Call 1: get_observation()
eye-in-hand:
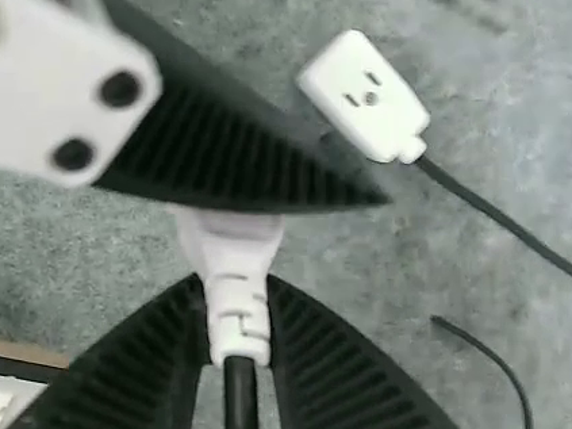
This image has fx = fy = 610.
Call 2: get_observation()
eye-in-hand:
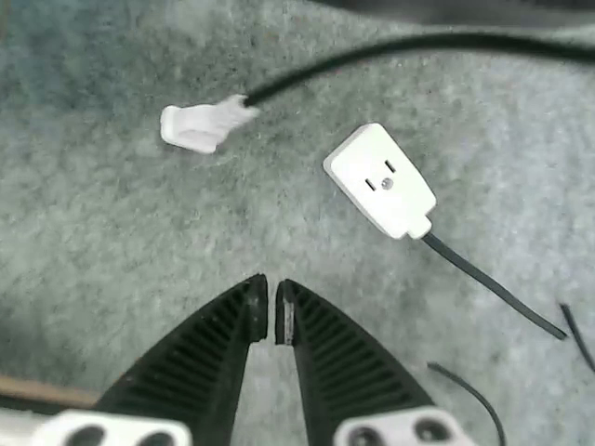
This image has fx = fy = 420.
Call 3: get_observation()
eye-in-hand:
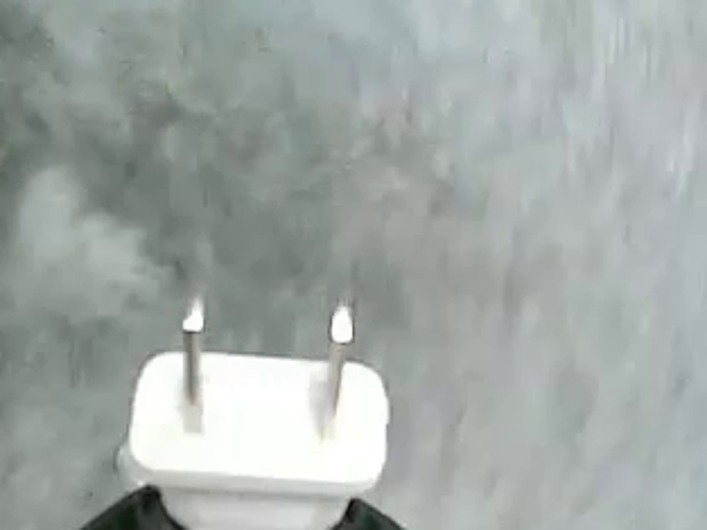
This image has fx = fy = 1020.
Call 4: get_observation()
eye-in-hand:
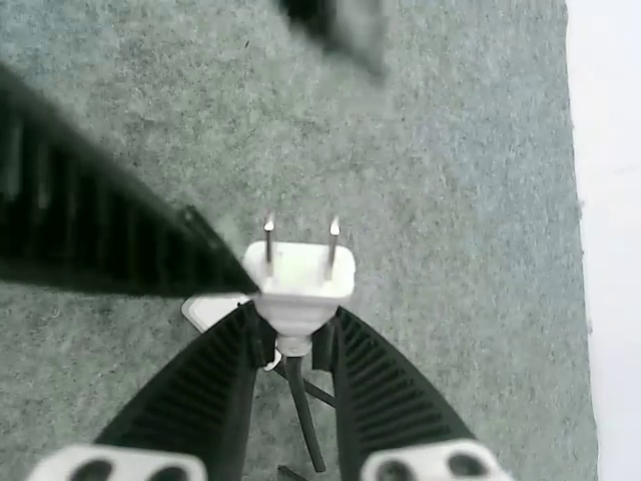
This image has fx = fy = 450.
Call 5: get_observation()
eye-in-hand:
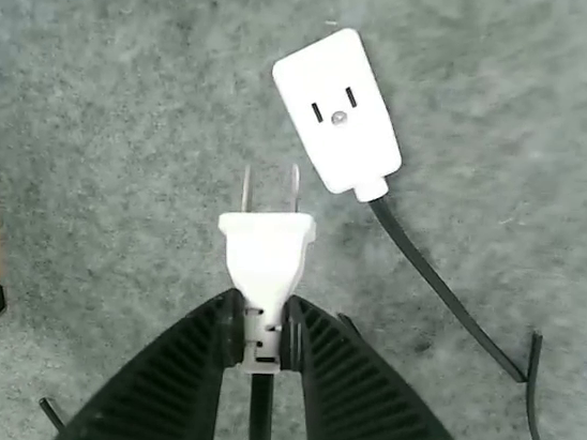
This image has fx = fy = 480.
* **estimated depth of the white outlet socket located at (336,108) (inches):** 6.3
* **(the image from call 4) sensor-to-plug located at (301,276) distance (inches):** 4.3
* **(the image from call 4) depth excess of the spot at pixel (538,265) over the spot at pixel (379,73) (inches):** 3.9
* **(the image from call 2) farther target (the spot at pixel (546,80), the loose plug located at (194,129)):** spot at pixel (546,80)
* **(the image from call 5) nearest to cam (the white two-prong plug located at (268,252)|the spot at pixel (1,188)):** white two-prong plug located at (268,252)
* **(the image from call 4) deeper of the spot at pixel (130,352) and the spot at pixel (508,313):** spot at pixel (508,313)
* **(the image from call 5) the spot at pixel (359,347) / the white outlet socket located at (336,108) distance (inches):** 3.3
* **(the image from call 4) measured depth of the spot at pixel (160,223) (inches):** 2.7
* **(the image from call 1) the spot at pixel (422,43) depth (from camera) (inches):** 10.6
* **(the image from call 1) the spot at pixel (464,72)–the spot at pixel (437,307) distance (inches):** 4.4
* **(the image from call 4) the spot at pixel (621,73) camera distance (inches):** 16.0
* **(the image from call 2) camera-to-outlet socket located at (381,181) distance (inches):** 7.5
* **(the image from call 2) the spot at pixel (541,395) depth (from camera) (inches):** 10.2
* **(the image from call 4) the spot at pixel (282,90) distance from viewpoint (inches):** 10.7
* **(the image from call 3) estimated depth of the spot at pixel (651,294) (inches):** 15.0
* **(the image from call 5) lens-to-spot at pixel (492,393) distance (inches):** 9.3
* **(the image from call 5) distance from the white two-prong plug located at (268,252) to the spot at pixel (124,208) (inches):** 4.3
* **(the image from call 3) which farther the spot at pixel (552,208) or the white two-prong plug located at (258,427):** spot at pixel (552,208)
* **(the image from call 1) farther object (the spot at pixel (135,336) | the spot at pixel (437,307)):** spot at pixel (437,307)
